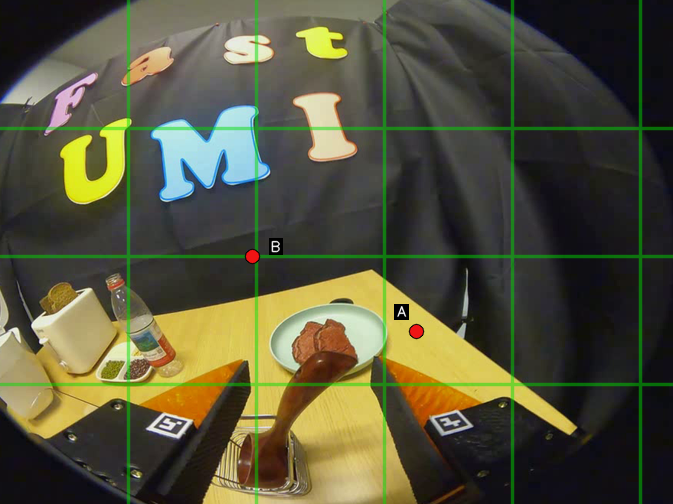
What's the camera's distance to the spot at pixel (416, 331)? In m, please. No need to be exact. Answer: The depth is 0.38m.
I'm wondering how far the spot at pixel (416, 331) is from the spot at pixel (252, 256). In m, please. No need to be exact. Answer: About 0.51m, straight-line.
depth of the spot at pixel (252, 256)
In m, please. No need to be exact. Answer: The spot at pixel (252, 256) sits about 0.69m away.
